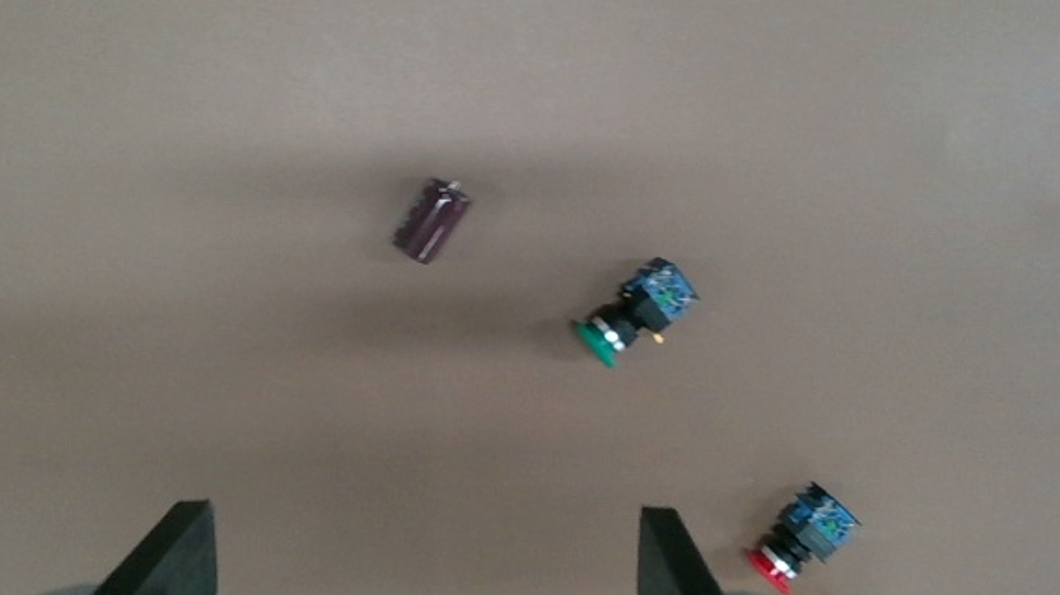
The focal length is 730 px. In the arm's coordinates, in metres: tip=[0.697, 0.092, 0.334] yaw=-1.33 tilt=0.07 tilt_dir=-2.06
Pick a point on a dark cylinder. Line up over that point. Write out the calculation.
Dark cylinder: at (432, 219)
Where the gripper would land: (433, 266)
Gap right in the image ≈ -0.001 m
Gap up in the image ≈ 0.035 m
Image right, in the arm's axes = (cos(yaw), sin(yaw)) = (cos(-1.33), sin(-1.33)) = (0.238, -0.971)
Image up, in the arm's axes = (-sin(yaw), cos(yaw)) = (0.971, 0.238)
Move = gap right * image right + gap up * image up = -0.001 * (0.238, -0.971) + 0.035 * (0.971, 0.238) = (0.034, 0.009) m
Target = tip + move = (0.697, 0.092) + (0.034, 0.009) = (0.731, 0.101) m
Length of the move = sqrt(0.034^2 + 0.009^2) = 0.035 m
Lined up to begin with (within 0.02 m)? 0.035 >= 0.02, so no
